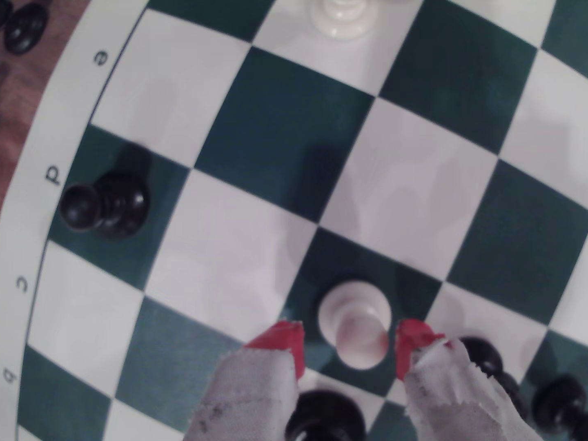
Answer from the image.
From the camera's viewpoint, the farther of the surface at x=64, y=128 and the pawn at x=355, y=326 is the surface at x=64, y=128.
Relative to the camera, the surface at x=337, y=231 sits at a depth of 131 mm.
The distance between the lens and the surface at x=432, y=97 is 127 mm.
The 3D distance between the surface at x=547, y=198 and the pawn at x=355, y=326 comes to 66 mm.
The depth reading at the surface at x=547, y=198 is 127 mm.
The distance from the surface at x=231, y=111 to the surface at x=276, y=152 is 17 mm.
